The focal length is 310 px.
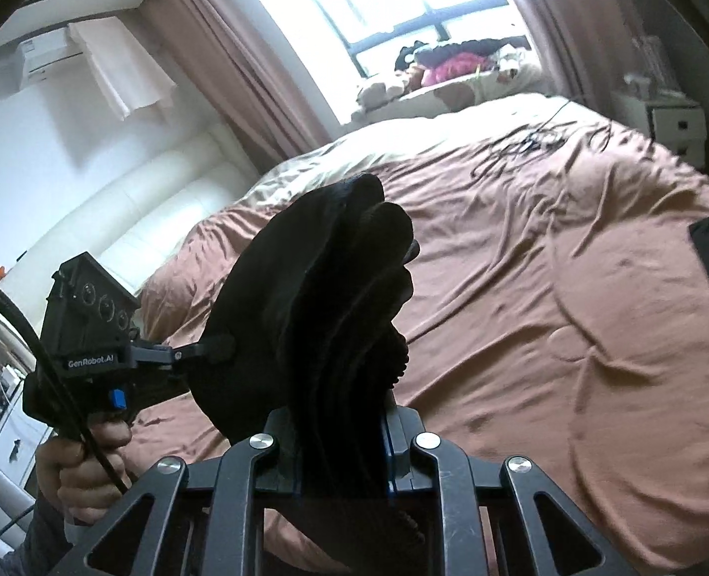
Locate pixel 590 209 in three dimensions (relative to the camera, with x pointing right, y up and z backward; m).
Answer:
(0.361, 0.127, -0.380)

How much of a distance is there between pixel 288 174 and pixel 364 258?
1.398 metres

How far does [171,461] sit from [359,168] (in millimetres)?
1104

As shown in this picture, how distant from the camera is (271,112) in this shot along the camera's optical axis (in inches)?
58.18

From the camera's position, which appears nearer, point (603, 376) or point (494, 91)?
point (603, 376)

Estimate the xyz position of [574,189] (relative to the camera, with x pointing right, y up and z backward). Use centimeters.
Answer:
(36.5, 17.0, -41.9)

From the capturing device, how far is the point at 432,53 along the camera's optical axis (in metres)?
1.347

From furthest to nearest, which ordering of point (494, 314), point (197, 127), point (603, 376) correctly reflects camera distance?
1. point (197, 127)
2. point (494, 314)
3. point (603, 376)

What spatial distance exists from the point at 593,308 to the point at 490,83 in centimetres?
141.4

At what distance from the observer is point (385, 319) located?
9.5 cm

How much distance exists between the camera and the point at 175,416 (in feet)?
1.600

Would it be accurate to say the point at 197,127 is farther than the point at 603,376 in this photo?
Yes

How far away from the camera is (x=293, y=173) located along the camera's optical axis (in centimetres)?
134.6

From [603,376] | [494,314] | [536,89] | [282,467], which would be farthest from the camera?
[536,89]

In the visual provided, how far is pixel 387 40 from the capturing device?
1.650m

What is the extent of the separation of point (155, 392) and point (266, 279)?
126 mm

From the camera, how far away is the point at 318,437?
86 mm

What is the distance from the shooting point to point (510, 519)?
0.052 m

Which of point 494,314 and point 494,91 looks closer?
point 494,314

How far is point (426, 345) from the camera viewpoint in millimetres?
365

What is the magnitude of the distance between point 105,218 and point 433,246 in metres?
1.443

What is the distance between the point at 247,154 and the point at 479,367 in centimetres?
185.3

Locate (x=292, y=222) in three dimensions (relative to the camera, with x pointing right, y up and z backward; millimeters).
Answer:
(-22, 23, -109)
